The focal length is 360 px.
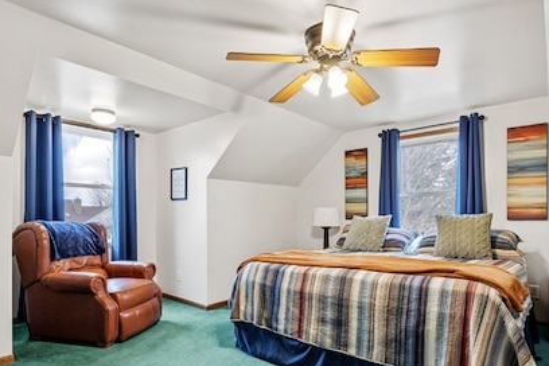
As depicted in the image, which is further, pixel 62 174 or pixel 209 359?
pixel 62 174

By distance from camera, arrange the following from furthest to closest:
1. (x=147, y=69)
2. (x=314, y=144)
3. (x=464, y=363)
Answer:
1. (x=314, y=144)
2. (x=147, y=69)
3. (x=464, y=363)

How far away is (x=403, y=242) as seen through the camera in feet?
12.3

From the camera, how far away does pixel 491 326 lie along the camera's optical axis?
1.71 metres

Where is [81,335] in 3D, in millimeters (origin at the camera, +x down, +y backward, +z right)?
(1288, -3008, -1607)

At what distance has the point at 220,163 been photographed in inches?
167

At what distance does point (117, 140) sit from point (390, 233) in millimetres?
3423

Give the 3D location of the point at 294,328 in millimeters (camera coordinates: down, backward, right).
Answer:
(1051, -2503, 144)

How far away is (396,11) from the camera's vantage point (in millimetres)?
2224

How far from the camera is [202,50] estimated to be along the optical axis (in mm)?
2865

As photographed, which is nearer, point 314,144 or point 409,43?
point 409,43

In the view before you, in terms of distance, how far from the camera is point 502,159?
378 centimetres

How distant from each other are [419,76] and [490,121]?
1333 mm

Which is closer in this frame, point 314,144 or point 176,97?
point 176,97

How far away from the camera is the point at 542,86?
10.8ft

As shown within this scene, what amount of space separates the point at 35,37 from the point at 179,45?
2.90 feet

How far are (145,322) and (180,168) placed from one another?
198 cm

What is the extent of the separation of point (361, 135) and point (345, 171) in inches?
20.9

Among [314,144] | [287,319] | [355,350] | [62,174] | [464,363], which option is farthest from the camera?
[314,144]

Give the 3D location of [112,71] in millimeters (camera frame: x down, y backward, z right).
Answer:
(-814, -2895, -1207)

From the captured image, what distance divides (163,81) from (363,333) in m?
2.56

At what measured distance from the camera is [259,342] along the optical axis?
109 inches

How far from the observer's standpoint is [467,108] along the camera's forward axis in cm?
397
